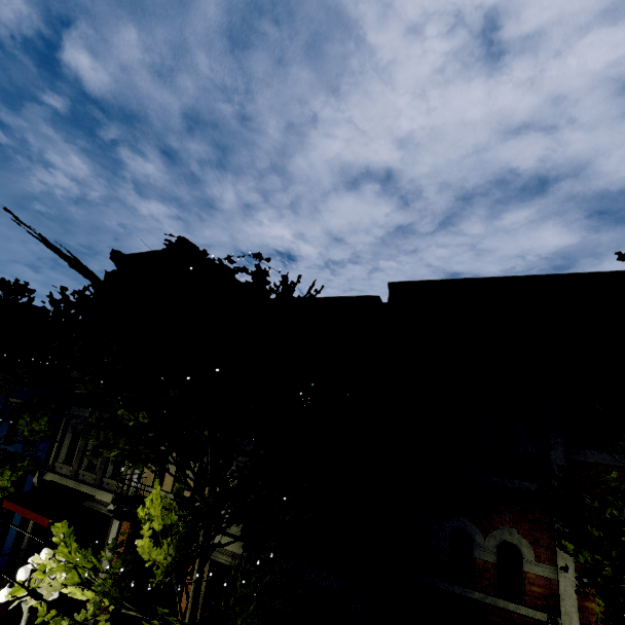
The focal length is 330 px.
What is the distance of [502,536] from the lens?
25.0 feet

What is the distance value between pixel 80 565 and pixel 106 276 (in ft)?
16.5

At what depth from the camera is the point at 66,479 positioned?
1347cm

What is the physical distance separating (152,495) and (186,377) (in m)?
4.67

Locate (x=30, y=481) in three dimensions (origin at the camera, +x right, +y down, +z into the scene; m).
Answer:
(-12.27, 7.35, 14.03)

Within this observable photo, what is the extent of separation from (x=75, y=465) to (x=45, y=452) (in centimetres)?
192

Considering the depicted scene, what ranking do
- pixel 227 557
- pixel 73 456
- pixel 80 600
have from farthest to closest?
pixel 73 456 > pixel 80 600 > pixel 227 557

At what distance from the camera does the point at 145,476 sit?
40.5 ft

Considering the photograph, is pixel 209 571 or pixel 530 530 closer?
pixel 530 530

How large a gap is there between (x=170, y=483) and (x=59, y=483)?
5567 millimetres

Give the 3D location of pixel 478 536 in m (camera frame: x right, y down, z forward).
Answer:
(3.95, 5.33, 7.79)

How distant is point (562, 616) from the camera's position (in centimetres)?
672

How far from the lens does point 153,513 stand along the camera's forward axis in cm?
803

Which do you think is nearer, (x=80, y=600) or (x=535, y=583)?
(x=535, y=583)

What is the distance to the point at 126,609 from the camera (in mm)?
6010

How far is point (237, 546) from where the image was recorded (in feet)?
31.3

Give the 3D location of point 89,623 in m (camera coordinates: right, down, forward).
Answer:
(-7.43, 10.37, 10.71)

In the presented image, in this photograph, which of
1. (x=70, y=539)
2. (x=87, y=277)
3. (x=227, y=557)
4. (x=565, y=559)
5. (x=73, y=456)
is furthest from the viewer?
(x=73, y=456)

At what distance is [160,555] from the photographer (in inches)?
298

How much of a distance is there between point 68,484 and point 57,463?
5.90 ft

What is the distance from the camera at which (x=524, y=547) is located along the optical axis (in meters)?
7.40

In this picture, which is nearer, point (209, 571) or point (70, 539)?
point (70, 539)

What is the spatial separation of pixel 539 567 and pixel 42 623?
1483 centimetres
